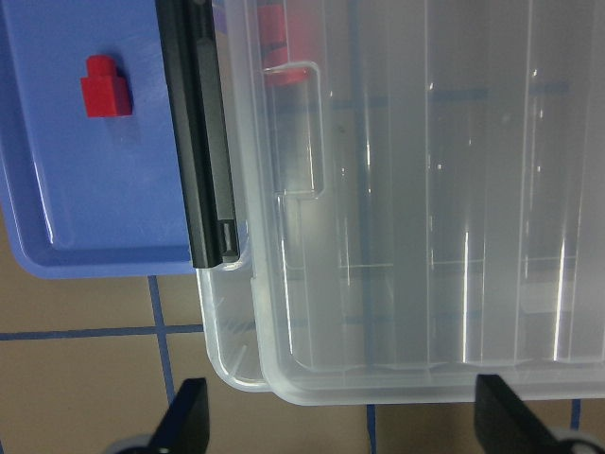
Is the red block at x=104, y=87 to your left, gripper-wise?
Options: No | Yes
Yes
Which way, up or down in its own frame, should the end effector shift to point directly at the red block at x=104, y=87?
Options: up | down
up
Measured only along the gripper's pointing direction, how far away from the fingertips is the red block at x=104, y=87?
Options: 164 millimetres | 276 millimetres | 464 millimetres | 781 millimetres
276 millimetres
